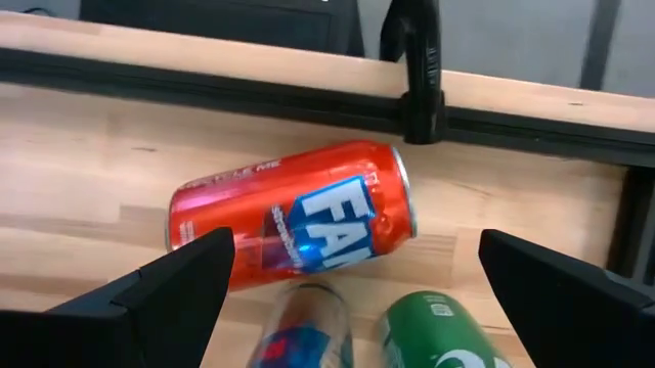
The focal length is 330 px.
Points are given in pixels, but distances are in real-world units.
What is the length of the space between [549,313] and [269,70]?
7.27 inches

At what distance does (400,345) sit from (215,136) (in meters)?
0.167

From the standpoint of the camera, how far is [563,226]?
0.217 metres

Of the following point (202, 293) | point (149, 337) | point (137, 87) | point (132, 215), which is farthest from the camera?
point (132, 215)

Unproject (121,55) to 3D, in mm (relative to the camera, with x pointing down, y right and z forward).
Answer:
(-80, -132, 204)

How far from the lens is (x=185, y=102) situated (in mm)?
204

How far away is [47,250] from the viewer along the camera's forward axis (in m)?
0.225

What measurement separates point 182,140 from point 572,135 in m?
0.243

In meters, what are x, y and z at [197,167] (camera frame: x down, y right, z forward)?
(-0.011, -0.090, 0.217)

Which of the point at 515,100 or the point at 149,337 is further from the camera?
the point at 515,100

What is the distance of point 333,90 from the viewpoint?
0.653ft

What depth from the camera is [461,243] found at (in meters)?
0.220

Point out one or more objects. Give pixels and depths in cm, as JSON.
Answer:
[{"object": "dark rail", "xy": [308, 97], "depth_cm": 19.8}, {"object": "red can", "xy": [298, 219], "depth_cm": 14.5}, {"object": "upright silver-blue can", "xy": [302, 327], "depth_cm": 16.2}, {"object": "upright post", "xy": [420, 72], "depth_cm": 17.3}, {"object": "upright green can", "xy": [440, 332], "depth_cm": 16.9}]

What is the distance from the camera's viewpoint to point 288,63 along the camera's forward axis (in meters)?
0.204

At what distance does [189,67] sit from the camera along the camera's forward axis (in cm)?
20.4

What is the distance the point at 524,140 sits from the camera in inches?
7.85

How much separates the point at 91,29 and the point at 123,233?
13.2cm

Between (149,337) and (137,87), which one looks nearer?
(149,337)
